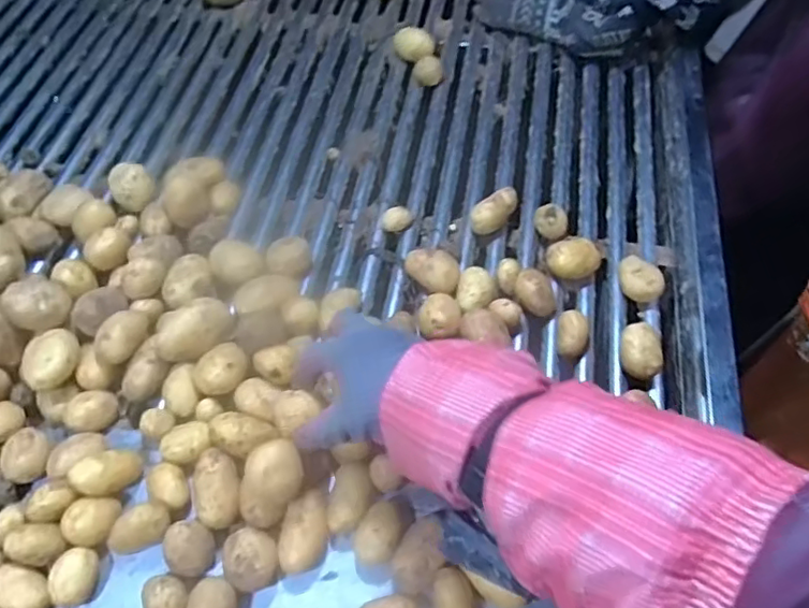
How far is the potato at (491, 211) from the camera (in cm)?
64.7
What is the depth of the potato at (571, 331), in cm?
57.1
